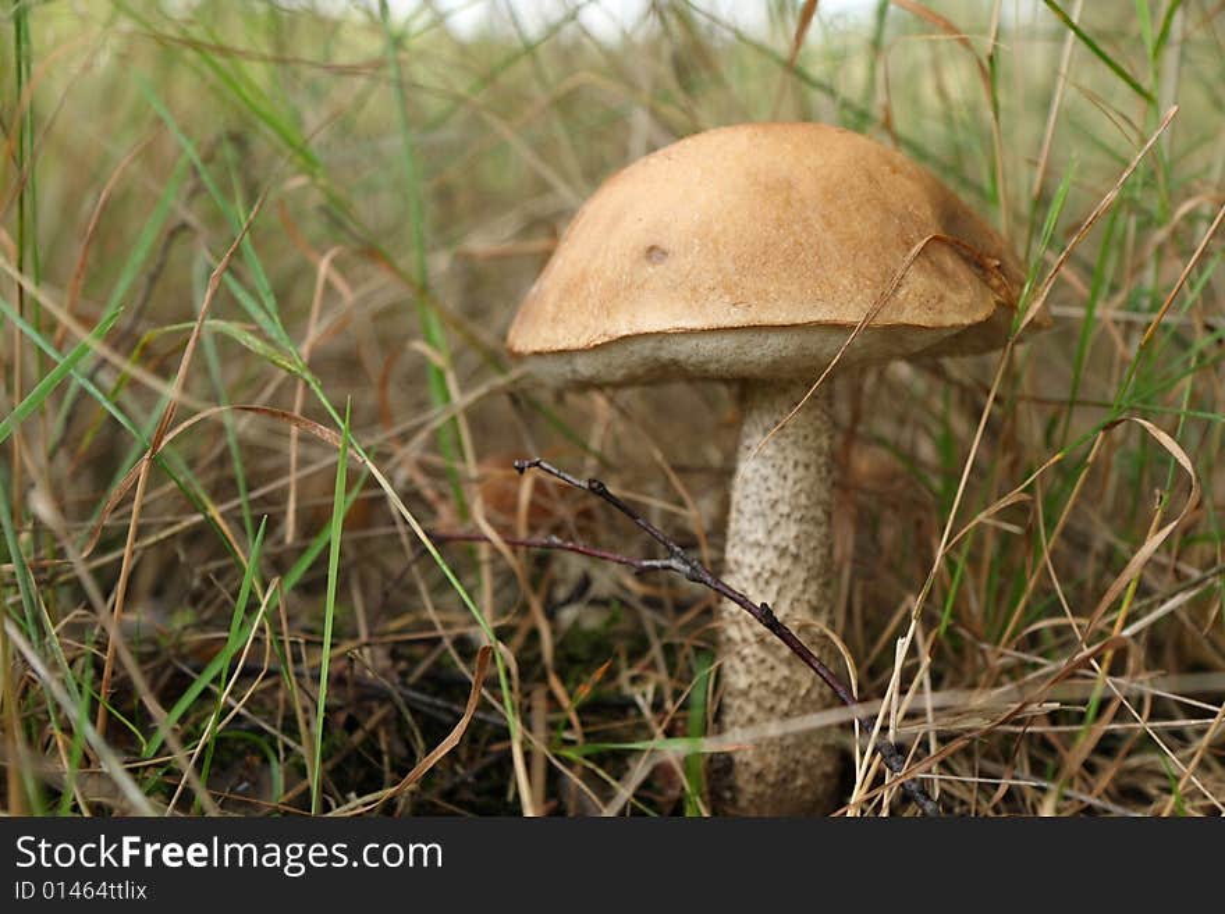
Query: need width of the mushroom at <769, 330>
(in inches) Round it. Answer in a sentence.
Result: It's about 3 inches across.
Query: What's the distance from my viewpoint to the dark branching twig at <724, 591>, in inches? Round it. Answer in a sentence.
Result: The depth is 9 inches.
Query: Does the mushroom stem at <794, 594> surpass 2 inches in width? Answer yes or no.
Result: No
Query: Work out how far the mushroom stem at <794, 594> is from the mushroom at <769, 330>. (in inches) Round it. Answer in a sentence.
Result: The distance is about 3 inches.
